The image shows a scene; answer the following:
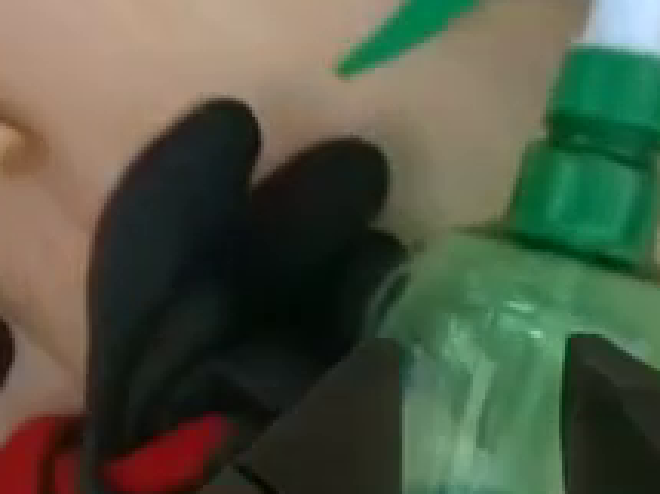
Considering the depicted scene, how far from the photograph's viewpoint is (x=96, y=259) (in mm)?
275

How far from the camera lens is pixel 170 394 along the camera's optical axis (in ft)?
0.900

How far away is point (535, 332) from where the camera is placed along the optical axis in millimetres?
202

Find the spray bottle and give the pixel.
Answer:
(569,314)

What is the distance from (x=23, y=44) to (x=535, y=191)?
168 millimetres

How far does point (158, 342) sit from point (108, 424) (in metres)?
0.031

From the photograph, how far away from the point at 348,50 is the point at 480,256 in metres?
0.081

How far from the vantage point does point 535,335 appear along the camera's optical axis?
20.1cm

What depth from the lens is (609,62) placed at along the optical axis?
8.33 inches

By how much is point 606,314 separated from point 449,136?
0.266 feet

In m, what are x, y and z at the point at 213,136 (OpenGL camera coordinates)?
(-0.029, 0.028, -0.253)

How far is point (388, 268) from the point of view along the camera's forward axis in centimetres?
25.9

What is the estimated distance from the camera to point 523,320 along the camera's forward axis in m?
0.203

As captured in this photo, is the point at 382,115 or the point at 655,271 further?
the point at 382,115

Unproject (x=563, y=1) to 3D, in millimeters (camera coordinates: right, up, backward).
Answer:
(58, 61, -244)

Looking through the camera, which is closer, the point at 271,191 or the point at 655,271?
the point at 655,271

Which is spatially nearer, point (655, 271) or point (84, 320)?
point (655, 271)

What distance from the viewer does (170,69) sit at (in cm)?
28.8
